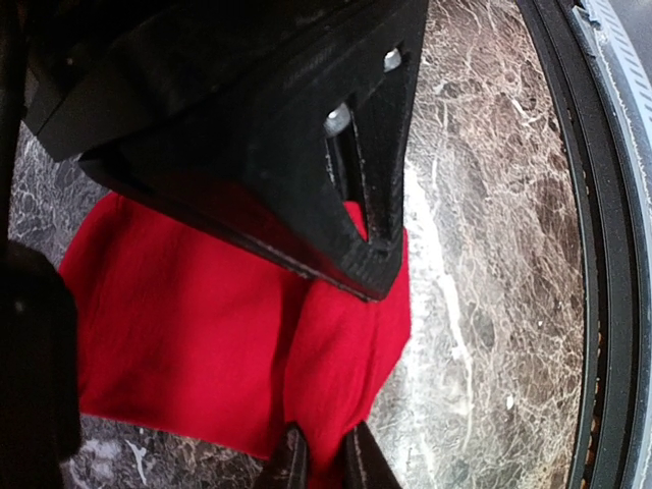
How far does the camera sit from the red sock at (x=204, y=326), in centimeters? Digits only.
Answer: 10.3
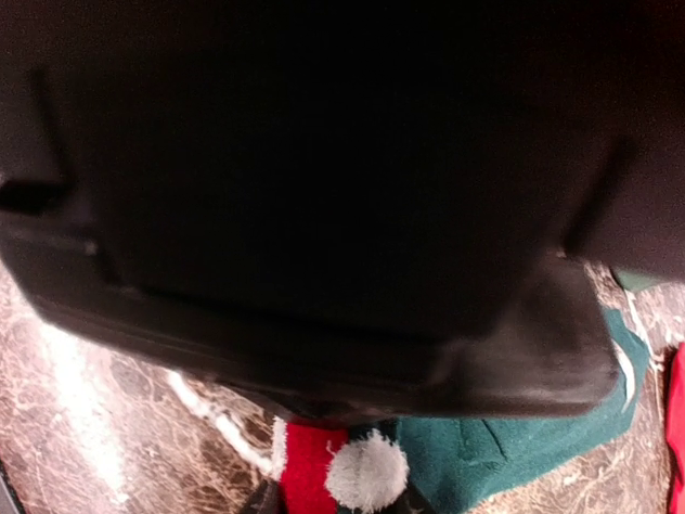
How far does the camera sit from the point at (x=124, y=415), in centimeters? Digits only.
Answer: 8.0
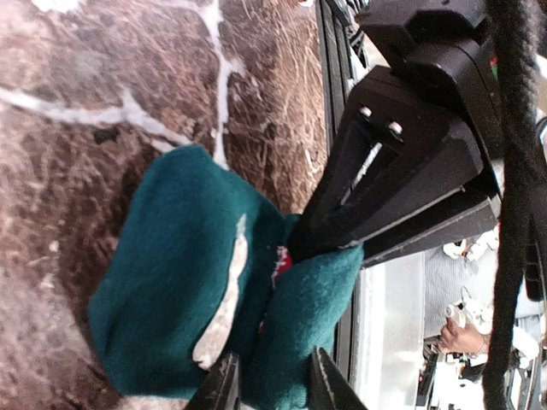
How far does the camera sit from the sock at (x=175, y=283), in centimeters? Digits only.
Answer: 7.6
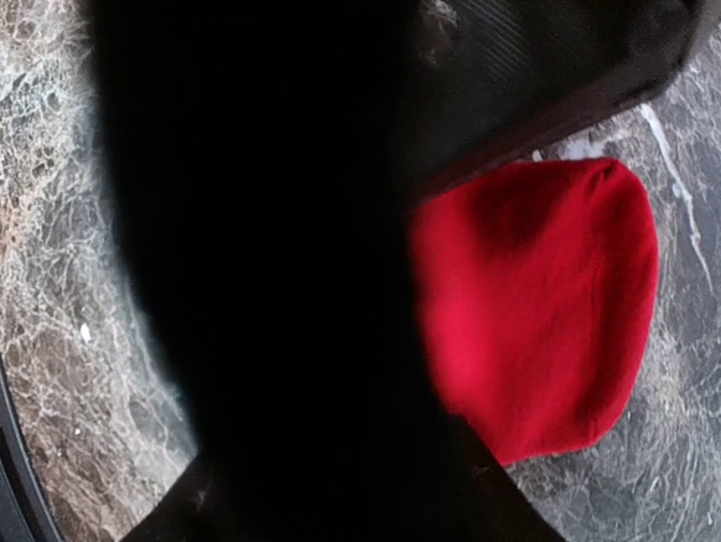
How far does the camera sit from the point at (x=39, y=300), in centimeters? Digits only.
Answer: 10.6
